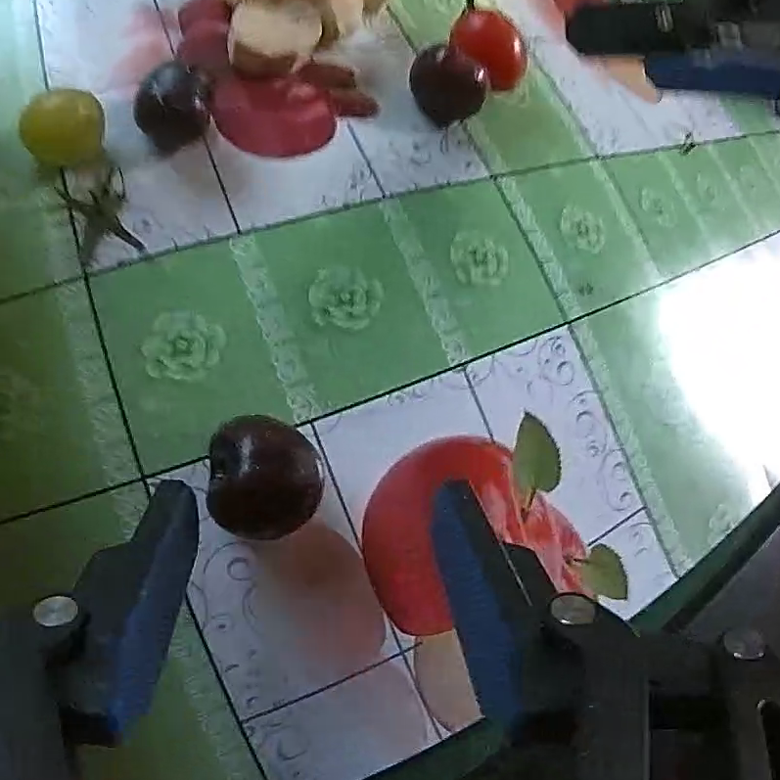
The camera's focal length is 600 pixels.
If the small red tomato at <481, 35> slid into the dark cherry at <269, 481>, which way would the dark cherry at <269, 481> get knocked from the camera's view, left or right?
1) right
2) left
2)
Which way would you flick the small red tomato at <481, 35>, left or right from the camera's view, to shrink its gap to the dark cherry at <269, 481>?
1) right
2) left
2)
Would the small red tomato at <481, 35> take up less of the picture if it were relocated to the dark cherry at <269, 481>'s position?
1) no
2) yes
1)
